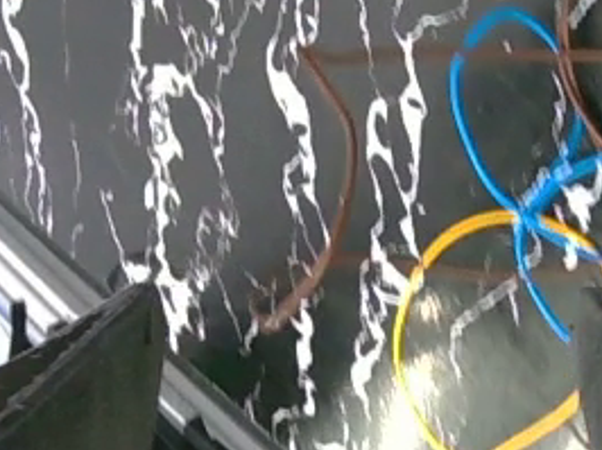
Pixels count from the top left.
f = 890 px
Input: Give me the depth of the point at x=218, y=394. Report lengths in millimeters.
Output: Approx. 459mm
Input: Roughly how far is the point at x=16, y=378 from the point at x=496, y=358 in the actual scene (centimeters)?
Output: Approx. 22.4cm
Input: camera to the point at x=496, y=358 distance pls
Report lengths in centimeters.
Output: Approx. 30.2cm
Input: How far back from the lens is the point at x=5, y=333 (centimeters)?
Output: Approx. 64.6cm
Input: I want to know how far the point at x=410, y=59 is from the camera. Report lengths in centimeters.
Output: Approx. 28.7cm
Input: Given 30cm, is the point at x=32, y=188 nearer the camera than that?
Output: No
